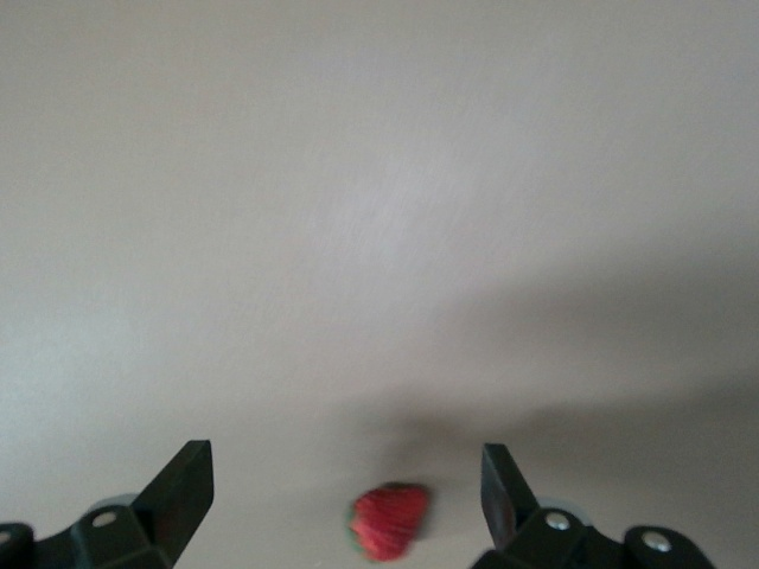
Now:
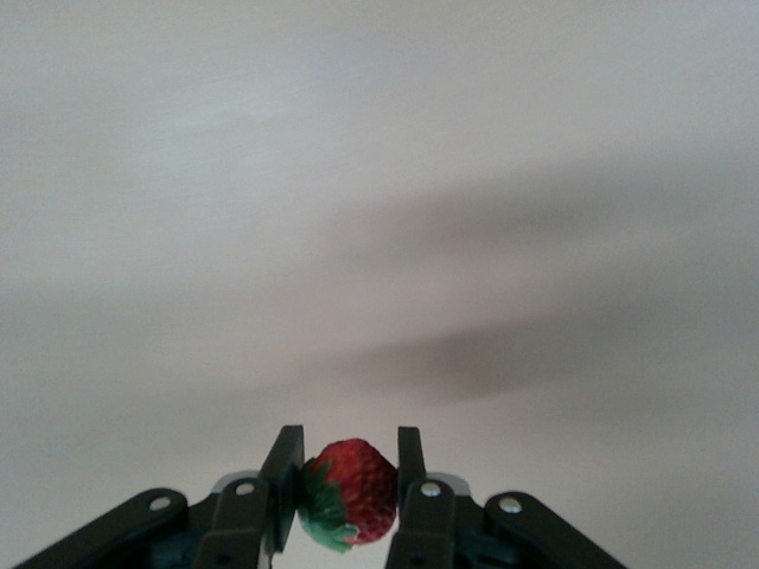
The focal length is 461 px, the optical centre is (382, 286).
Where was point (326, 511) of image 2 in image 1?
moved
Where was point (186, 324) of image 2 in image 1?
[646, 239]
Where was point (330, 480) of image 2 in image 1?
moved
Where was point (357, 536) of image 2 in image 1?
moved
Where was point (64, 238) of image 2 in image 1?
[470, 148]
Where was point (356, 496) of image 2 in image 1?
moved
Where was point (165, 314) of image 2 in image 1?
[612, 230]
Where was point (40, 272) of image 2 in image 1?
[436, 198]
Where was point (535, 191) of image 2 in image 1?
out of view
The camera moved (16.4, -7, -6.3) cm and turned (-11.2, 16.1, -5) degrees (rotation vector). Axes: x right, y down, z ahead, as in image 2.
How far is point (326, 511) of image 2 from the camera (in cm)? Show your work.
Match in image 1: it moved, so can't triangulate
Estimated depth ≈ 13.1 cm
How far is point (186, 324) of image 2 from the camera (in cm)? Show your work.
Match in image 1: (646, 239)
Lens distortion: small
With the camera's turn undone = (646, 239) rotated by (11.2, -16.1, 5) degrees = (506, 171)
Shift in x = 506 - 186 = 320 px
Pixels from centre = 506 - 382 = 124 px
Depth = (focal length × move right - pixels from centre × move ahead) / shift = (461 × 16.4 - 124 × (-6.3)) / 320 = (7560.4 - (-781.2)) / 320 = 8341.6 / 320 = 26.1 cm
